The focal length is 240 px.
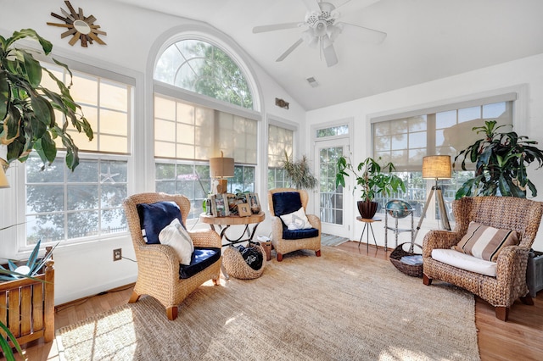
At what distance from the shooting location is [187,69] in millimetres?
3291

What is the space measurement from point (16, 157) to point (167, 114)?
215cm

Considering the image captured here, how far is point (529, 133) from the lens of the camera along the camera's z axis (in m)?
2.93

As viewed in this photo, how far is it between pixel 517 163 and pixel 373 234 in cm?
211

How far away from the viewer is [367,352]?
5.34ft

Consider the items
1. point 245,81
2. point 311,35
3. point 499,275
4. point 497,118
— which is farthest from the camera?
point 245,81

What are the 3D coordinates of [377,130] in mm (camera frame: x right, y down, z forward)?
(1841, -873, 4223)

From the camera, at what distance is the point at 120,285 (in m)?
2.60

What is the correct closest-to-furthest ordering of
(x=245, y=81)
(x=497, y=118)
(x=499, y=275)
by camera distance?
(x=499, y=275) → (x=497, y=118) → (x=245, y=81)

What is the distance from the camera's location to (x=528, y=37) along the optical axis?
8.94 feet

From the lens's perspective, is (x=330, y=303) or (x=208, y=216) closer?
(x=330, y=303)

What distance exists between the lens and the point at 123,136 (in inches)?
106

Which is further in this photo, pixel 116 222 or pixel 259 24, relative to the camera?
pixel 259 24

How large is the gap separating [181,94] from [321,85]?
2.40m

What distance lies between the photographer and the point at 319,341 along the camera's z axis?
172 centimetres

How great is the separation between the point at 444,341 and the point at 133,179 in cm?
316

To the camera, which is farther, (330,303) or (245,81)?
(245,81)

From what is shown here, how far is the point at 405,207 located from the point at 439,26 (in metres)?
2.25

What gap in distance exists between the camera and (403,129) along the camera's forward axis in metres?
3.95

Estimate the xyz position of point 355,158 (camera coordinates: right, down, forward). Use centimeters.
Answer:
(153, -41, 443)

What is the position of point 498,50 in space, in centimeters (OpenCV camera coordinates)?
(274, -157, 295)

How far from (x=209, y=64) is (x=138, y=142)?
1603 millimetres

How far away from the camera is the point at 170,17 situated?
9.92 ft
